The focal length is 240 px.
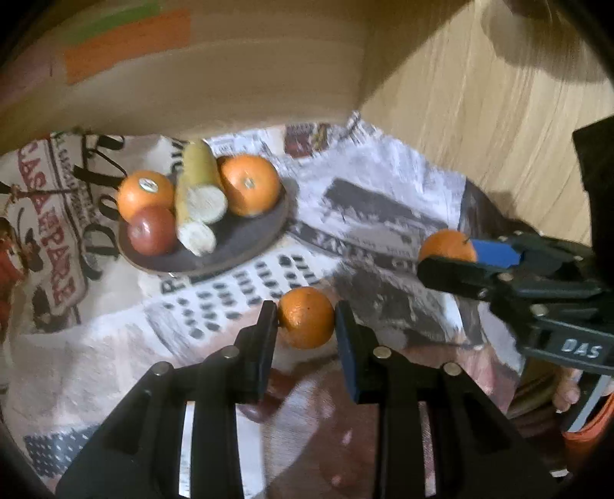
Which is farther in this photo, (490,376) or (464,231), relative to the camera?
(464,231)

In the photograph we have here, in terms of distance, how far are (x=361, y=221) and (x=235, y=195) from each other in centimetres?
14.2

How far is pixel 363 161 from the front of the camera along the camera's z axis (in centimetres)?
39.5

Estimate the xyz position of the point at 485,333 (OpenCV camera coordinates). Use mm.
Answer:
(152, 74, 149)

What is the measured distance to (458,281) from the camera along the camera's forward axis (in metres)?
0.10

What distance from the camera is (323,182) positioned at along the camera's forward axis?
0.31 metres

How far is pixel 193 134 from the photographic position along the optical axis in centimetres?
32.3

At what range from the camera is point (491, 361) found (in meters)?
0.13

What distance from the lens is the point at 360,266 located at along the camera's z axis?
213mm

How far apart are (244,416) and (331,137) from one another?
1.562 ft

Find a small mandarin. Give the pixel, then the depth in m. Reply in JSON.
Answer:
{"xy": [306, 317], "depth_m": 0.112}

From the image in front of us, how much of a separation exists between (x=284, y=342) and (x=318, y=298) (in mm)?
57

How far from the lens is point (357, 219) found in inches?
10.52

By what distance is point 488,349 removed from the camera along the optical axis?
0.14 m

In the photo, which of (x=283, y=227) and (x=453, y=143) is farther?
(x=453, y=143)

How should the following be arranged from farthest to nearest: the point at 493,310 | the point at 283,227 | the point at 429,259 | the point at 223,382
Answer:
the point at 283,227
the point at 429,259
the point at 493,310
the point at 223,382

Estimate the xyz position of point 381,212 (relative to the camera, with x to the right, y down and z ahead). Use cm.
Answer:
(9.2, -4.4, 28.0)

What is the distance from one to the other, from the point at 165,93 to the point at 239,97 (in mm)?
123
